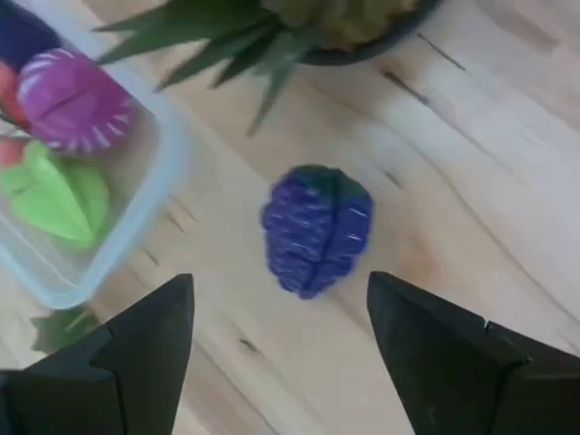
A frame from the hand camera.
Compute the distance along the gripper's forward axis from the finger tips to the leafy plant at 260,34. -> Close to 5.3 centimetres.
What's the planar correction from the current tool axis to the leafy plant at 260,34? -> It's 0.5 centimetres left and 6.8 centimetres up in the gripper's frame.
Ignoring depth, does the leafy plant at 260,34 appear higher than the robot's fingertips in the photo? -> Yes.
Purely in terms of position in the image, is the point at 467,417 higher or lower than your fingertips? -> The point at 467,417 is lower in the image.
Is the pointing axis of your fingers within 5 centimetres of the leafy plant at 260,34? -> No.
